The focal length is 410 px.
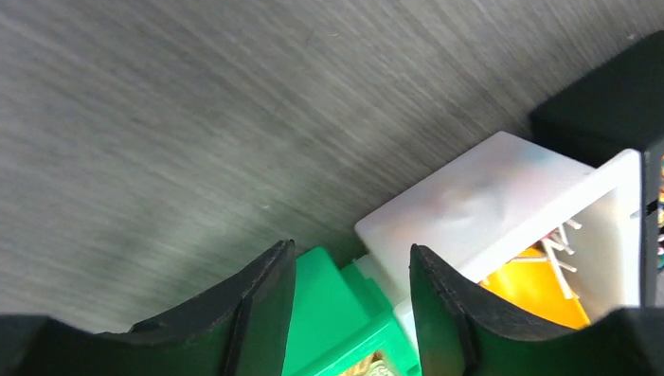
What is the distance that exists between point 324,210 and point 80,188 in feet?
0.351

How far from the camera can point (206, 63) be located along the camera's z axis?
0.168 m

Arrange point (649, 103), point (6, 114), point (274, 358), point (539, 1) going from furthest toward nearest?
point (539, 1), point (649, 103), point (6, 114), point (274, 358)

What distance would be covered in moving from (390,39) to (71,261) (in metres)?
0.171

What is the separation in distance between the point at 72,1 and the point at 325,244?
0.484ft

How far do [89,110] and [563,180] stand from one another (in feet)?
0.627

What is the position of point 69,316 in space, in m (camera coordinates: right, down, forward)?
(-0.119, 0.059, 0.191)

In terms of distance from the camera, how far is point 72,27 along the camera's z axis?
0.149m

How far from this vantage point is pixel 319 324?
6.55 inches

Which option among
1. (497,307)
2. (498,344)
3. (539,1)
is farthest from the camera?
(539,1)

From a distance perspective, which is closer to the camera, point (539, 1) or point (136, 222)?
point (136, 222)

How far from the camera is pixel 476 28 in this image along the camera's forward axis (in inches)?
7.85

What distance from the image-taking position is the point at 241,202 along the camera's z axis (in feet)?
0.643

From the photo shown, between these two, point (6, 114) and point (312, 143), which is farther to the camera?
point (312, 143)

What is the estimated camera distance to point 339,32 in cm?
17.9

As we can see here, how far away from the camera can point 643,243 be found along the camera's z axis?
0.186 m

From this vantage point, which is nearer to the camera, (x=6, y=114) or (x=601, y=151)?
(x=6, y=114)

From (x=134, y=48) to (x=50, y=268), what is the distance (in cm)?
10.0

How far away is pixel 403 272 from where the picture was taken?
17.0 cm

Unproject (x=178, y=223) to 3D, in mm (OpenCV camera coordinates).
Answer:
(-69, 16, 190)

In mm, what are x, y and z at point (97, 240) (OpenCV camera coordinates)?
(-101, 23, 181)

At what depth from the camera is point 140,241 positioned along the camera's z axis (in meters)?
0.188

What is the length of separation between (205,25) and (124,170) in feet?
0.222
